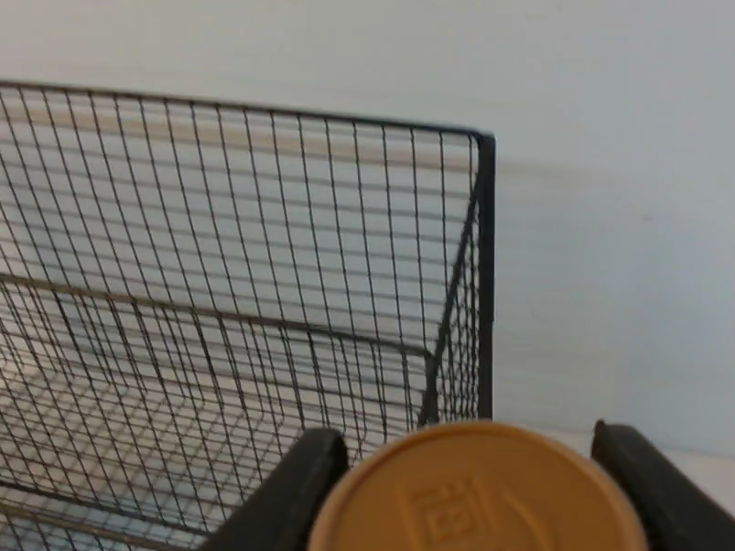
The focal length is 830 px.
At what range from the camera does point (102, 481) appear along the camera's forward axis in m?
0.540

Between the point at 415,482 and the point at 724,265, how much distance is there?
36.0 centimetres

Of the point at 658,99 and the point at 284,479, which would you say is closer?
the point at 284,479

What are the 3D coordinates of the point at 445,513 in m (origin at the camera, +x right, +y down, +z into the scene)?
(0.008, 0.025, 0.088)

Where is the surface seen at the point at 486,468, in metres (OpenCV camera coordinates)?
(0.013, 0.022, 0.092)

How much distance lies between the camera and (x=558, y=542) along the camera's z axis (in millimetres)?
84

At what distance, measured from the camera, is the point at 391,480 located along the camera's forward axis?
0.304 feet

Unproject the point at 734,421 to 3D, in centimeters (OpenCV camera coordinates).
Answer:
(21.4, 8.5, 46.9)

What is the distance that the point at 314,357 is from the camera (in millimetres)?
543

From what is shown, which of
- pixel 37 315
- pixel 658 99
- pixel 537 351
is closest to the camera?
pixel 658 99

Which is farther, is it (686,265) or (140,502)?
(140,502)

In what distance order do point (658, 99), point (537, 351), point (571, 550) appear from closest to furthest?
point (571, 550)
point (658, 99)
point (537, 351)

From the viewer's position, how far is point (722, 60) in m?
0.345

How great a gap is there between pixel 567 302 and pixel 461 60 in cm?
15.0

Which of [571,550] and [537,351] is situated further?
[537,351]

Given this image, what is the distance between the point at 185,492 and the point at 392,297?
0.177m

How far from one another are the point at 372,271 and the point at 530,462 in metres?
0.402

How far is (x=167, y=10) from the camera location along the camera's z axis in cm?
41.6

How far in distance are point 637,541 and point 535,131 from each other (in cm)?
33.1

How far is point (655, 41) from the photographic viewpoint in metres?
0.349

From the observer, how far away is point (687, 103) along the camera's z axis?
36.1 centimetres

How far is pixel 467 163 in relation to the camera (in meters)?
0.416
